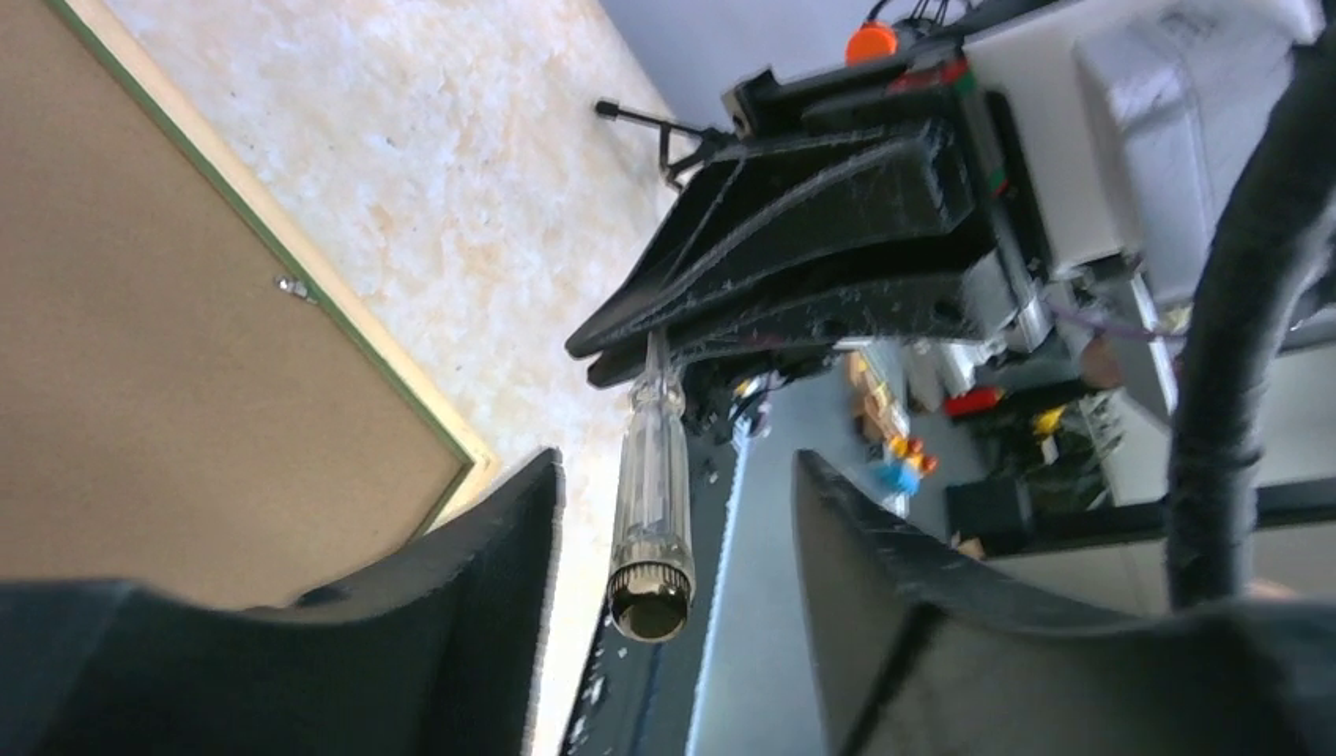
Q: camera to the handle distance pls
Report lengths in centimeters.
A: 14.2
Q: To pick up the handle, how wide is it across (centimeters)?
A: 1.5
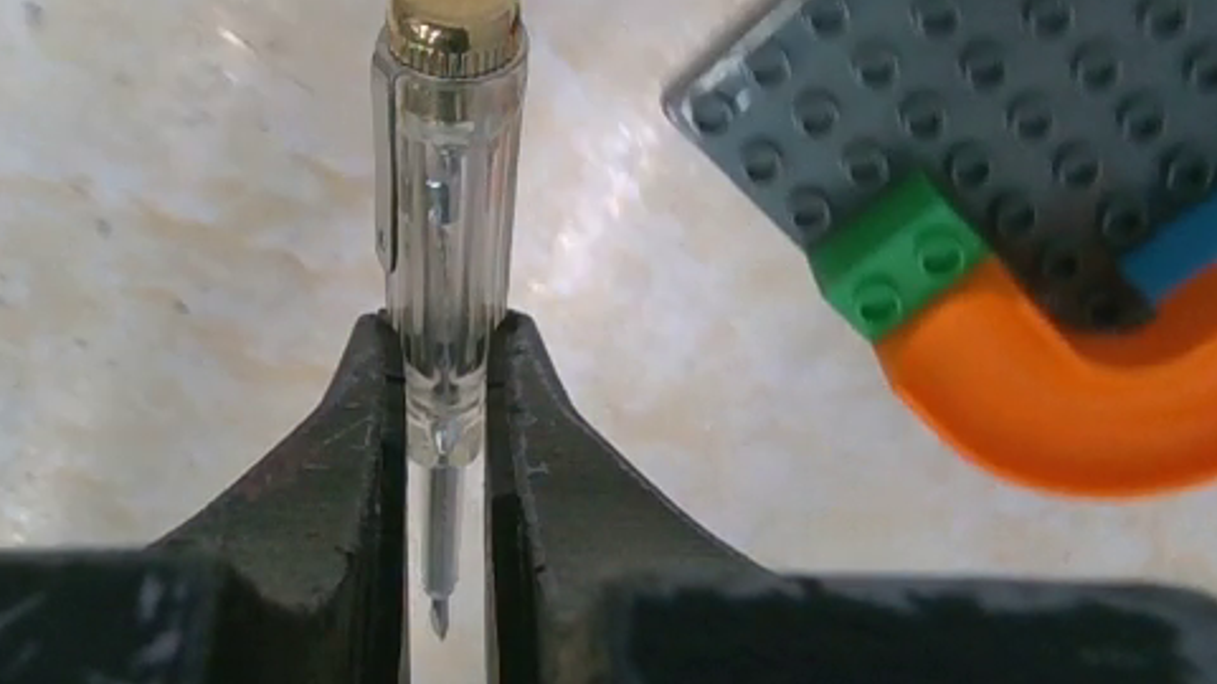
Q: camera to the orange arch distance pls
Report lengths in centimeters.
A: 21.4
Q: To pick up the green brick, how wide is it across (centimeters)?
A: 3.1
